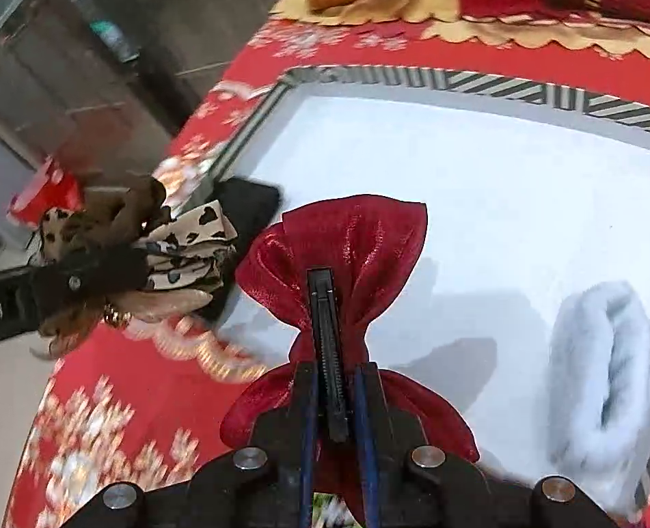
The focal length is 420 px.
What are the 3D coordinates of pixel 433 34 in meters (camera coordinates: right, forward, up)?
(0.104, 0.354, 0.222)

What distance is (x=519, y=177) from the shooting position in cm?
24.4

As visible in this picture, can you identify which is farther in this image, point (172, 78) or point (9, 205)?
point (9, 205)

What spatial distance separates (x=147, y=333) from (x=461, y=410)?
23.5 cm

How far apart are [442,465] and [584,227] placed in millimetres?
199

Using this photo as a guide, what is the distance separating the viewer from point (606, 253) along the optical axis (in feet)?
0.65

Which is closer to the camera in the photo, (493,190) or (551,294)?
(551,294)

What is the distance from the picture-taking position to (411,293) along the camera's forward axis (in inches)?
9.32

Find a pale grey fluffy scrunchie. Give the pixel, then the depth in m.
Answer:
[603,371], 0.137 m

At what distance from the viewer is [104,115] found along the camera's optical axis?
130.7 centimetres

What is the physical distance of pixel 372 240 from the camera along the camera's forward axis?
0.14 m

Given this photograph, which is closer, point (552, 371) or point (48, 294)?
point (48, 294)

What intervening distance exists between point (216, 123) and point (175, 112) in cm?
97.4

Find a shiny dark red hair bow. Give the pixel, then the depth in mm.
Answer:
(344, 255), 140 mm

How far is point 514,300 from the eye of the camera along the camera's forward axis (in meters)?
0.21

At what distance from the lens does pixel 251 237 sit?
287 millimetres

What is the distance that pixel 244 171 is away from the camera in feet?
1.11

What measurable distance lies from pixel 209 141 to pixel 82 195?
89.06 inches

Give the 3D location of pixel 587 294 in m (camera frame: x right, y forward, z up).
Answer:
(0.115, 0.159, -0.013)
